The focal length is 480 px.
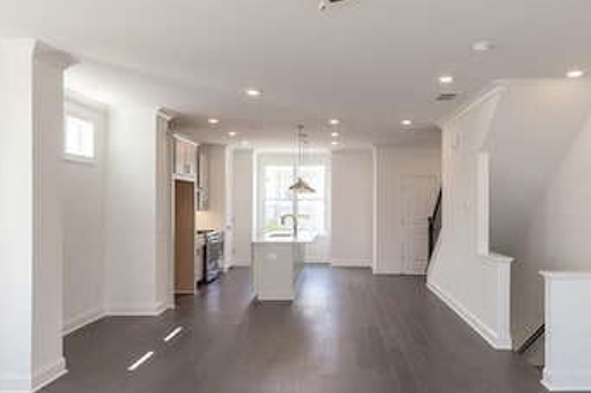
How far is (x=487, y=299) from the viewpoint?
5113 millimetres

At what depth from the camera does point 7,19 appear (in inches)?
135

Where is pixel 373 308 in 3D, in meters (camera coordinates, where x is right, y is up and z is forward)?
(1.14, -1.59, 6.72)

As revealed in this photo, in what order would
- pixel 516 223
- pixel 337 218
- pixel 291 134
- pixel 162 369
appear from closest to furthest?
pixel 162 369
pixel 516 223
pixel 291 134
pixel 337 218

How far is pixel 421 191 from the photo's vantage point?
9.94 metres

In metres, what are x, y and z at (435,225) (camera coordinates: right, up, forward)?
(2.85, -0.59, 9.39)

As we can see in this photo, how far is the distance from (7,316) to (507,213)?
18.1ft

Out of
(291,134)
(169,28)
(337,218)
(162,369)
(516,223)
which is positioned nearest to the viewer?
(169,28)

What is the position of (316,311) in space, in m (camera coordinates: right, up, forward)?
(0.32, -1.58, 6.57)

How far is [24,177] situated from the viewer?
3.94 m

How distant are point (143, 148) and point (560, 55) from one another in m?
4.85

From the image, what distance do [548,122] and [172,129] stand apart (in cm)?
531

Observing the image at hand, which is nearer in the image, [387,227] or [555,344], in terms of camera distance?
[555,344]

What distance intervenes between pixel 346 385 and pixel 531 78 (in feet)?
11.0

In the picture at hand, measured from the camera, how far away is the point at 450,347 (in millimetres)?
4804

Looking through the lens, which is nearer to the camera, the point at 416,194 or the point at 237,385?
the point at 237,385

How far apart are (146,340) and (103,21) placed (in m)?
3.34

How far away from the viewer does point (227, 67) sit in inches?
171

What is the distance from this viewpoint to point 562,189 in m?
5.32

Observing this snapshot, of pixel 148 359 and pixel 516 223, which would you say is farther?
pixel 516 223

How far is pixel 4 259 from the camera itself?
3.96 meters

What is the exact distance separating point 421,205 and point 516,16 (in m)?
7.21

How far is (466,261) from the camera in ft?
19.7
